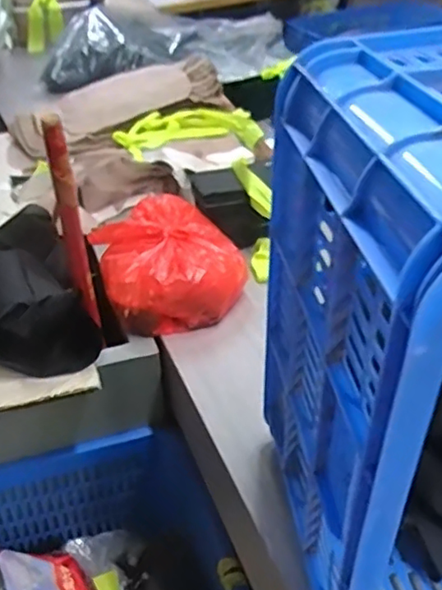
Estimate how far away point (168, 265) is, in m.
0.855
